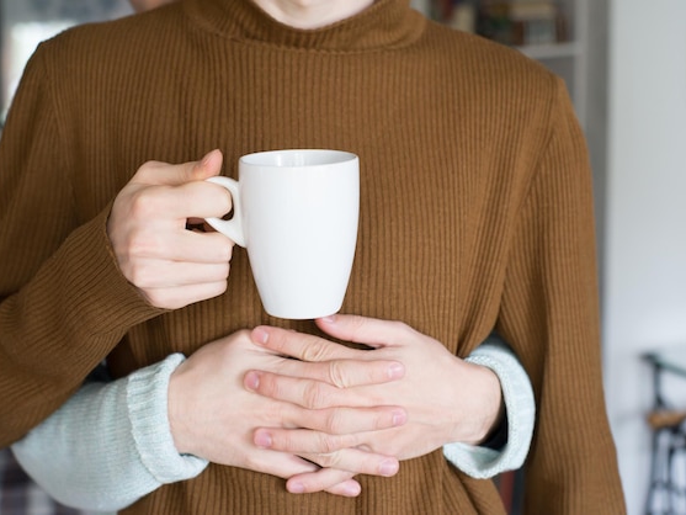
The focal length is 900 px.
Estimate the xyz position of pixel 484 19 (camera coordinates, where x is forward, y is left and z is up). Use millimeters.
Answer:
(3007, -470, 791)

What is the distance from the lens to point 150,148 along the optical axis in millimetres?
876

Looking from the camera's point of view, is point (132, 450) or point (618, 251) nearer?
point (132, 450)

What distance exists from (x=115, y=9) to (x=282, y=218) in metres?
3.05

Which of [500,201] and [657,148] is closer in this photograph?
[500,201]

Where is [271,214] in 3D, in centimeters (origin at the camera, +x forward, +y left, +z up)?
(66, 5, 3)

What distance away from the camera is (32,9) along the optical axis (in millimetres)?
3332

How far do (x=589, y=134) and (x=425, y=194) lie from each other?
6.26ft

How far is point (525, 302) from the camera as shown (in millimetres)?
950

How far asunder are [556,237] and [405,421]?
0.26 m

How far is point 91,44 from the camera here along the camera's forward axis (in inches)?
35.7

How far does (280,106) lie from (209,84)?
7 cm

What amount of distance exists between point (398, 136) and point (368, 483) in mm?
335

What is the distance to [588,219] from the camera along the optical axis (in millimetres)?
946

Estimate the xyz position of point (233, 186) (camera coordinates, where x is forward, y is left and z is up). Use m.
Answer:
(0.68, 0.08, 0.05)

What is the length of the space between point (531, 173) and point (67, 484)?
1.85 ft

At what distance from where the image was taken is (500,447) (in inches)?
37.2

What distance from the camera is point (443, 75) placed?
92cm

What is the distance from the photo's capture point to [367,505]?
857mm

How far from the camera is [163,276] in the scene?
70 cm

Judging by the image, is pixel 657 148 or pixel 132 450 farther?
pixel 657 148
